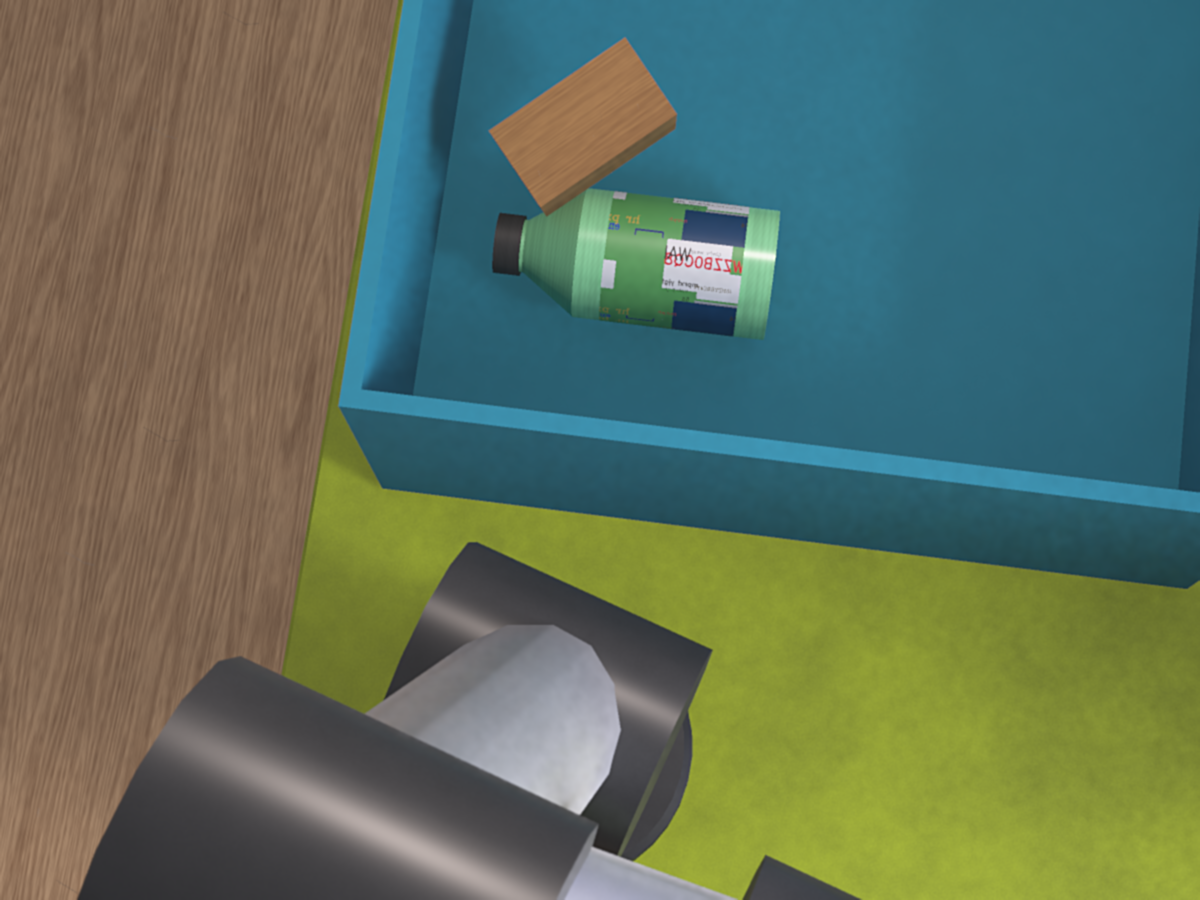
Query: Measure the block at (585, 127) to the bottle at (648, 261), straight line.
Result: My estimate is 7.8 cm.
Query: Please compare the point at (192, 841) and the bottle at (648, 261) and say which is nearer to the camera.
Result: Going with the point at (192, 841).
Query: What distance separates the point at (785, 145) from the point at (696, 331)?
Result: Straight line: 12.0 cm.
Query: Find the depth of the block at (585, 127).
Result: 104.4 cm from the camera.
Query: The point at (651, 410) — depth?
Result: About 113.4 cm from the camera.
Query: From the camera, how far is the point at (658, 385)?
Result: Approximately 113.7 cm.
Query: What depth would a depth sensor at the camera report for the point at (586, 406)?
Result: The camera is 113.5 cm from the point at (586, 406).
